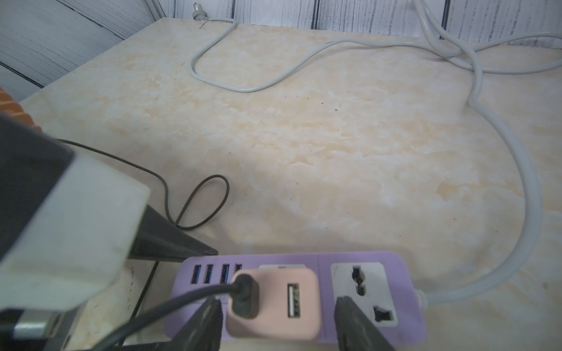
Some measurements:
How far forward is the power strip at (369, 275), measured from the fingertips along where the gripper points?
About 1.5 centimeters
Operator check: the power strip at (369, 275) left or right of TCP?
Right
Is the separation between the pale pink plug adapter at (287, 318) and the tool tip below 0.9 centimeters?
No
